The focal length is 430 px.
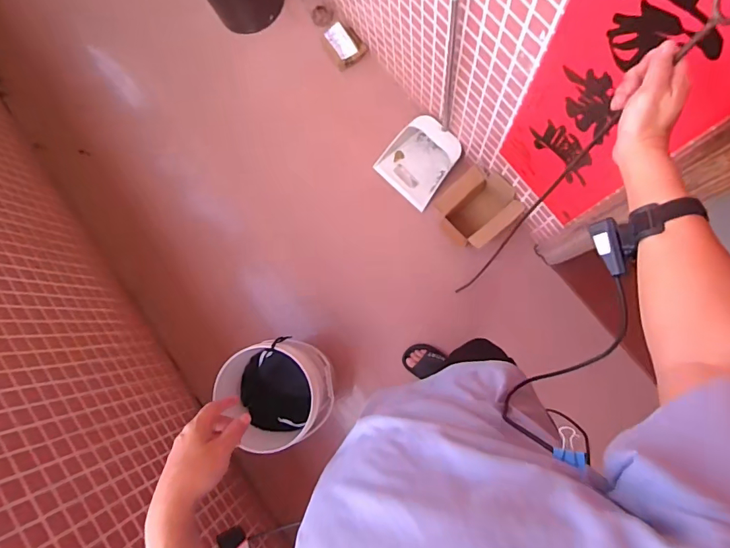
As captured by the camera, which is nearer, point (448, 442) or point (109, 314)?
point (448, 442)

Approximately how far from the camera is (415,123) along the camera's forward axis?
61.71 inches

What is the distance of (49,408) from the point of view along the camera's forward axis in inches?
43.10

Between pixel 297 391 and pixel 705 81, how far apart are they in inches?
48.53

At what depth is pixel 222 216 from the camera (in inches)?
87.85

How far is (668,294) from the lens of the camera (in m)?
0.436

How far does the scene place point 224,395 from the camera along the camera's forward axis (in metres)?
1.325

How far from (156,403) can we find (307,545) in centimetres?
125.5

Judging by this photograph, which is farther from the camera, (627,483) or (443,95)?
(443,95)

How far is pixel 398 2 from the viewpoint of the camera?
1215 millimetres

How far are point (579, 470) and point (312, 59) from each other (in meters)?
2.317

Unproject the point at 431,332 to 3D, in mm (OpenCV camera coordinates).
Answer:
(267, 233, 1728)

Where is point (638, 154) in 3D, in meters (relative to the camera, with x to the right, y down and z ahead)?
(0.308, -0.134, 0.489)

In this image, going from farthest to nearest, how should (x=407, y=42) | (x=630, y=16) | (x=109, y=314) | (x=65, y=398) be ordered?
(x=109, y=314), (x=407, y=42), (x=65, y=398), (x=630, y=16)

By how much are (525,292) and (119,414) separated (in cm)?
132.8

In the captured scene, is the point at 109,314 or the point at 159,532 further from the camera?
the point at 109,314

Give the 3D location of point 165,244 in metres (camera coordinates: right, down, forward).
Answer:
(-0.896, -0.132, 1.947)

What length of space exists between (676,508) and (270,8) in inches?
81.96

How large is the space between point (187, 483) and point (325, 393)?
919mm

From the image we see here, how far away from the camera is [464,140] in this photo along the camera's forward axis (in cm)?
147.0

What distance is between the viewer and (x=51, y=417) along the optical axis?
1.092 meters

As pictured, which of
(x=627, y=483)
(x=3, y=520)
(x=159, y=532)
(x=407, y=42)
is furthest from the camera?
(x=407, y=42)

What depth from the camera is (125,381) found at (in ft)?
4.557
